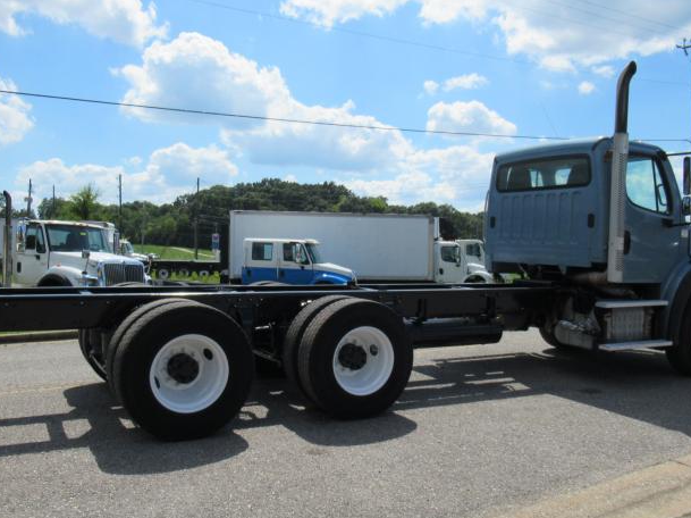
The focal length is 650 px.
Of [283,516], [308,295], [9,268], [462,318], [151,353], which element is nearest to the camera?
[283,516]

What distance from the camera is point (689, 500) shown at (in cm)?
420

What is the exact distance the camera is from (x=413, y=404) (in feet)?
21.3

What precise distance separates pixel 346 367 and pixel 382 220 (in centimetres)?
2113

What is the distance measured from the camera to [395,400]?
611 cm

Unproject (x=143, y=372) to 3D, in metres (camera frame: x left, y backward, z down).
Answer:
(1.57, -5.09, 0.88)

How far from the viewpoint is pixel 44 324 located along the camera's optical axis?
5.51 m

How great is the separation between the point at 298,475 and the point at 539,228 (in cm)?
528

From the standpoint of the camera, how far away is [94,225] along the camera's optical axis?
15043 mm

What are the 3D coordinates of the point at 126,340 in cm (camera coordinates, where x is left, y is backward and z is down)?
(171, -509, 63)

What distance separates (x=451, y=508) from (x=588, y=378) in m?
4.66

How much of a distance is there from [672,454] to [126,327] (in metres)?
4.44

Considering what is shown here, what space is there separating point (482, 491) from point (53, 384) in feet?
16.3

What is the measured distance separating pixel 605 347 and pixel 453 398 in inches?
83.2

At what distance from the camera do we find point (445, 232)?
29725 millimetres

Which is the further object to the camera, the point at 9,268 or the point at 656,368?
the point at 9,268

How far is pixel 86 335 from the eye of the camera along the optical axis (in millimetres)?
7049

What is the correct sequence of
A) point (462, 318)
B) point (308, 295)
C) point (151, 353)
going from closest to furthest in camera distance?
point (151, 353)
point (308, 295)
point (462, 318)

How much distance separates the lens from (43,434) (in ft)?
17.4

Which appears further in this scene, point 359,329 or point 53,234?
point 53,234

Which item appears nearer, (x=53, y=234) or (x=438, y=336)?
(x=438, y=336)

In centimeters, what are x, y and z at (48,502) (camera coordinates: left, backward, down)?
(179, -393, 147)

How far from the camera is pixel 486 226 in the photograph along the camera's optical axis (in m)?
9.44
